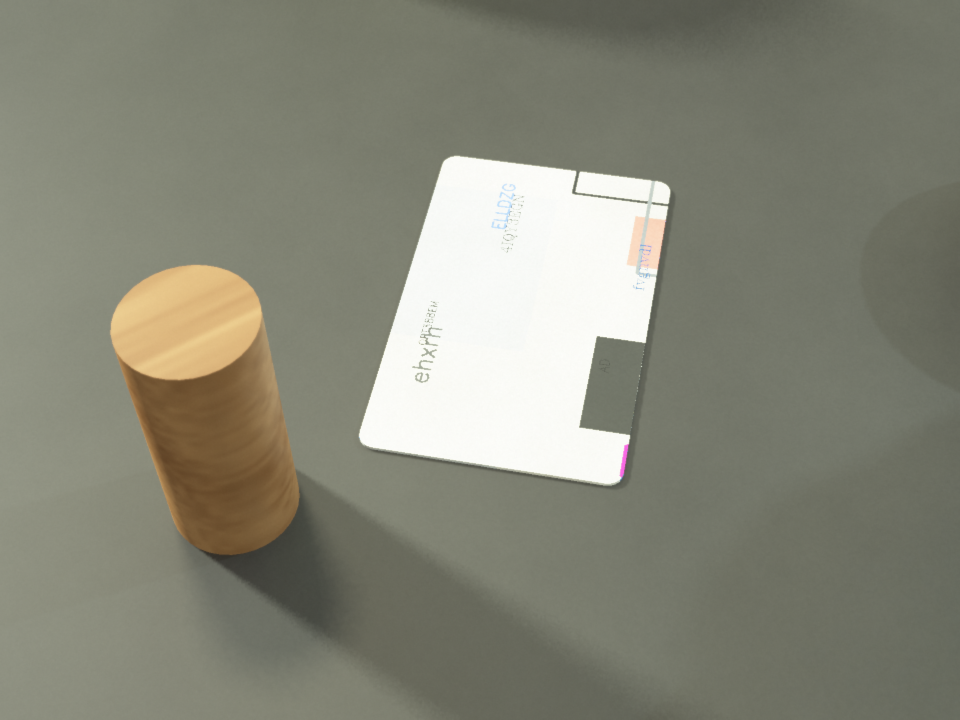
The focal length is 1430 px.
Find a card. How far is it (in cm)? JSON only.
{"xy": [522, 322], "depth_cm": 30.8}
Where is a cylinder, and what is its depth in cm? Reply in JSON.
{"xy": [208, 405], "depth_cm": 23.8}
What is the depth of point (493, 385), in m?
0.298
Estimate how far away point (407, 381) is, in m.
0.299
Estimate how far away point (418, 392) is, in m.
0.297
